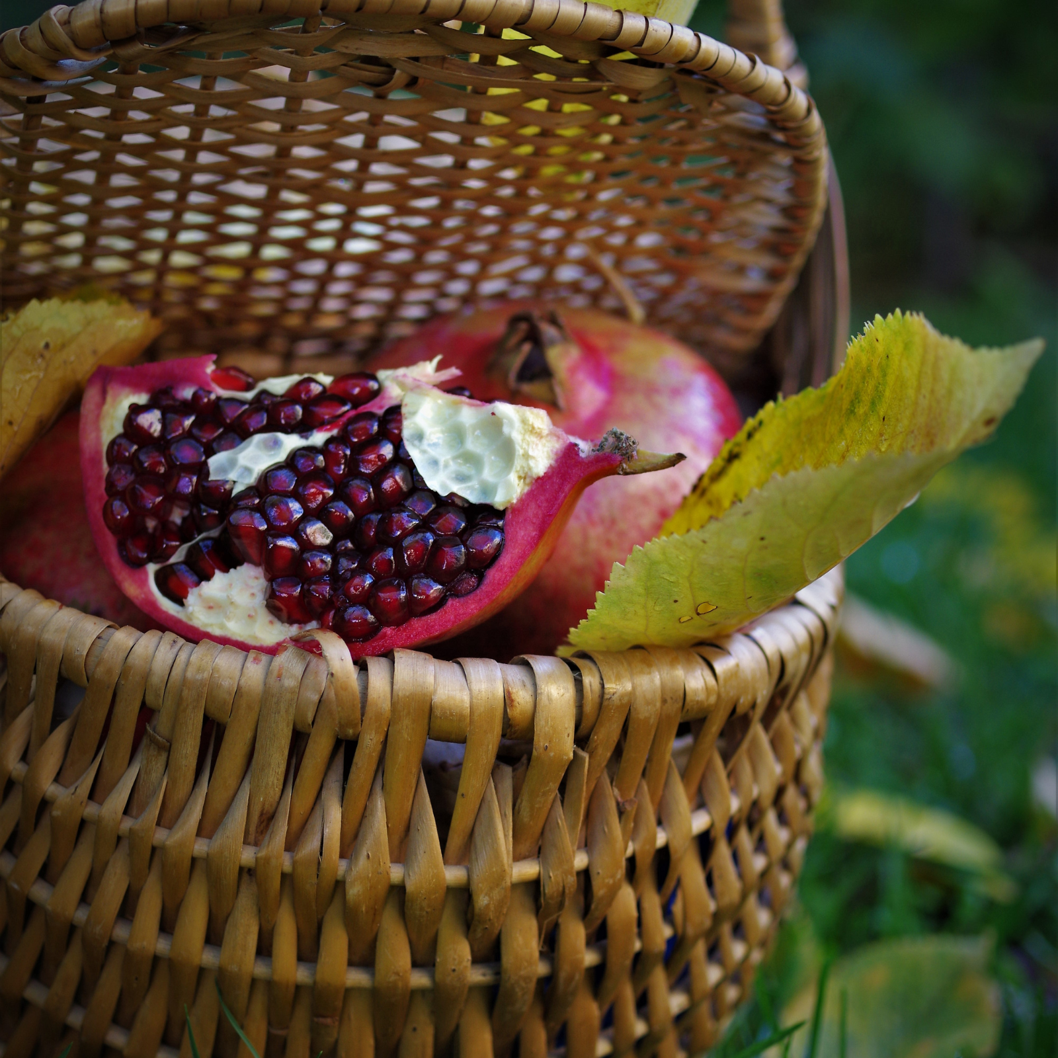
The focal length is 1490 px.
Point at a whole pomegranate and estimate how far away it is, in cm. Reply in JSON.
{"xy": [581, 405], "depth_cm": 30.7}
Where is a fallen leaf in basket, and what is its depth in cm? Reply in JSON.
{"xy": [807, 484], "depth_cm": 23.3}
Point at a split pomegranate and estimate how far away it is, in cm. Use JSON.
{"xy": [323, 500], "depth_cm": 25.7}
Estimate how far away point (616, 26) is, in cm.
24.9
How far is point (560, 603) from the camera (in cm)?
28.4
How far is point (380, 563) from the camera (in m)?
0.253
